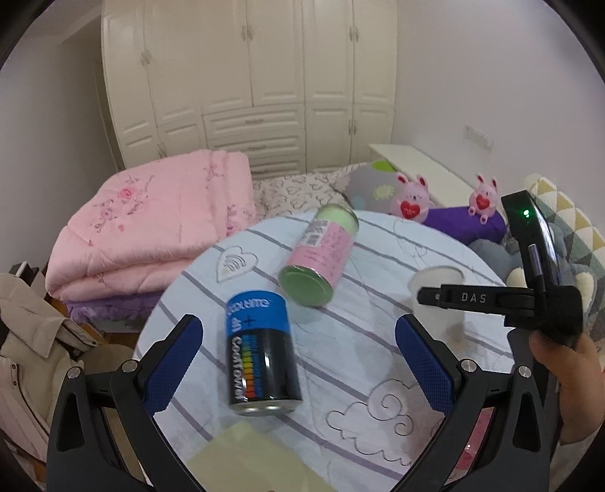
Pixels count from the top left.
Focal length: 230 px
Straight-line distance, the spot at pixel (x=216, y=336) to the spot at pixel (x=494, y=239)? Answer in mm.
911 millimetres
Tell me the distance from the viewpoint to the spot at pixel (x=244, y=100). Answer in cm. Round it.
146 centimetres
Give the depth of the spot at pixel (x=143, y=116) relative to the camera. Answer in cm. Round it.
133 centimetres
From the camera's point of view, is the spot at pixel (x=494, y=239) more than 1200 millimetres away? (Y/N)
N
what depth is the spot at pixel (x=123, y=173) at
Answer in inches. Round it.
42 inches
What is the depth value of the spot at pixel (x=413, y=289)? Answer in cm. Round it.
24 centimetres
